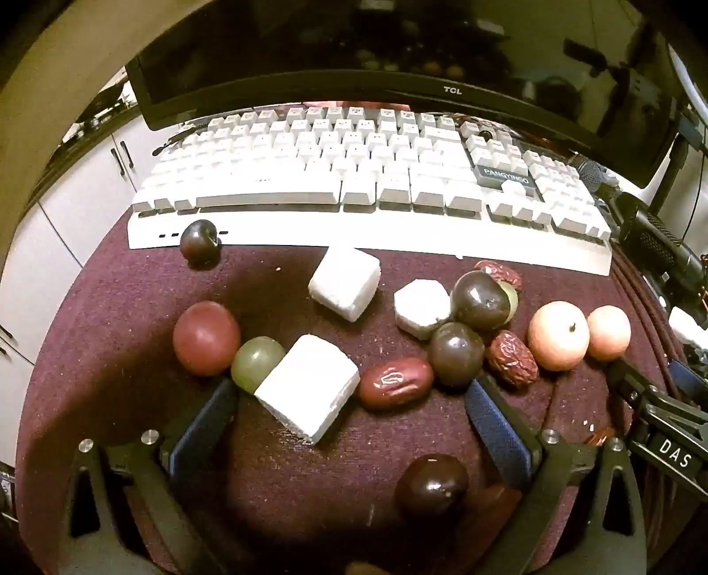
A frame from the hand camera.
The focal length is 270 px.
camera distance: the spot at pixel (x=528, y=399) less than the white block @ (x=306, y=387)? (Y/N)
N
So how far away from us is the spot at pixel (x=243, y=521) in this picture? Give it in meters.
~0.074 m
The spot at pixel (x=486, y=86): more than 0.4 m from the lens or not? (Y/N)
N
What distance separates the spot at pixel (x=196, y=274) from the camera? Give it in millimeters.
~148 mm
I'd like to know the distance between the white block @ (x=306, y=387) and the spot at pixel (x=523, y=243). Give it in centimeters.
~17.1 cm
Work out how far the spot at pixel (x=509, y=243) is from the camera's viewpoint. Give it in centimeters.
~16.2 cm
